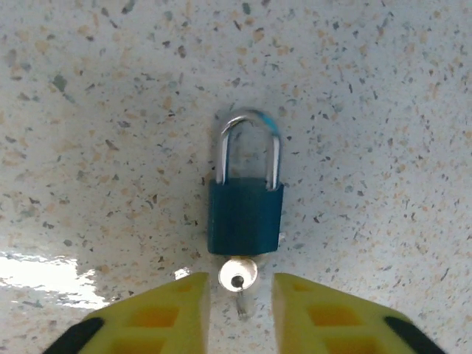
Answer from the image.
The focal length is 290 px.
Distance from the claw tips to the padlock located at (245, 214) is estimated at 2.3 cm.
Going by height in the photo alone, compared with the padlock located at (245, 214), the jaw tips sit lower.
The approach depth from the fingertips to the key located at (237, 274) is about 1.0 cm.
